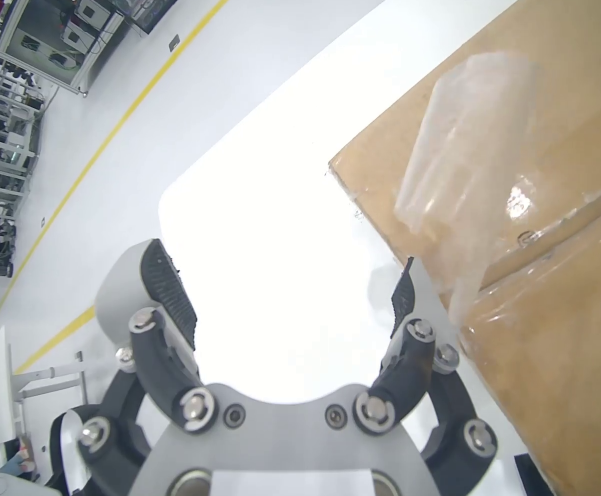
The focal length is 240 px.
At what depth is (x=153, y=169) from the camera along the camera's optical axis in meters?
1.628

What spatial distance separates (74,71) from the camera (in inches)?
92.10

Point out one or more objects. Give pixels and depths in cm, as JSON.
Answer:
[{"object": "box", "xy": [535, 101], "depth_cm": 12.4}]

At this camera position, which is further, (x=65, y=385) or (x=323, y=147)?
(x=65, y=385)

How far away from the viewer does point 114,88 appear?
2140 mm

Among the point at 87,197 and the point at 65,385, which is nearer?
the point at 65,385

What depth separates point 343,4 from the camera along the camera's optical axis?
3.595 feet

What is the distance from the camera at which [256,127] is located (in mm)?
430

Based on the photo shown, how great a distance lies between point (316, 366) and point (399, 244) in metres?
0.254

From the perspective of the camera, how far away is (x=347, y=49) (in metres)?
0.362

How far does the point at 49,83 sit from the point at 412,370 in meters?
5.961

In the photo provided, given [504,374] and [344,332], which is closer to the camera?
[504,374]

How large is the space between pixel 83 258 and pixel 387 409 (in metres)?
2.766

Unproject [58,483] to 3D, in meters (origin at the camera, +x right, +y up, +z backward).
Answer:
(-1.482, -1.452, -1.169)

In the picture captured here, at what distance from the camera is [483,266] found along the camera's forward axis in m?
0.126

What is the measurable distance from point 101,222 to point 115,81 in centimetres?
149.2

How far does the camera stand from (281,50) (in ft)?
4.047

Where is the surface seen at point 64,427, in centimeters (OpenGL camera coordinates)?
(-150.1, -114.9, -129.3)
